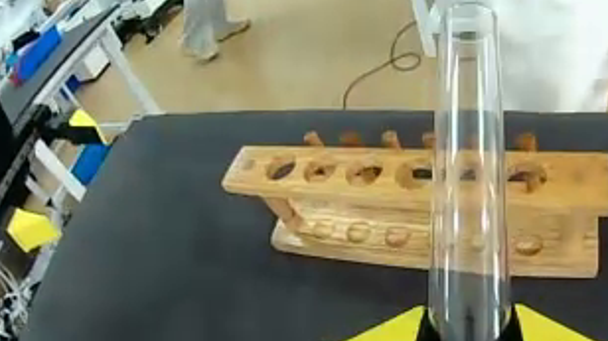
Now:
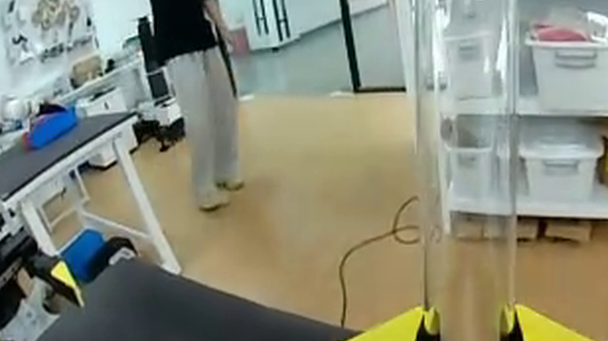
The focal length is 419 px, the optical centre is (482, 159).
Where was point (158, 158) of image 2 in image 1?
[146, 50]
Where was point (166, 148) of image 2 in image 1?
[152, 39]
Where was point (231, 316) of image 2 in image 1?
[251, 127]
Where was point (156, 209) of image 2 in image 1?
[153, 93]
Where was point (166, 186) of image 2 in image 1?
[158, 74]
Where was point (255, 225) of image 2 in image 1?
[252, 84]
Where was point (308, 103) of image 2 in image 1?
out of view
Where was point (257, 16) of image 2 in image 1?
out of view
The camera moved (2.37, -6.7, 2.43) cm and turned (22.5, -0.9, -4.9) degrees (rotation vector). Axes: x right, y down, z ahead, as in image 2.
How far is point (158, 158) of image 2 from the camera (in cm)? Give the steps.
Same point in image 1: (146, 50)
Lens distortion: too large to triangulate
Estimated depth ~ 267.6 cm
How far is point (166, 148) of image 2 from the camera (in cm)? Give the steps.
Same point in image 1: (152, 39)
Lens distortion: too large to triangulate
Estimated depth ~ 283.6 cm
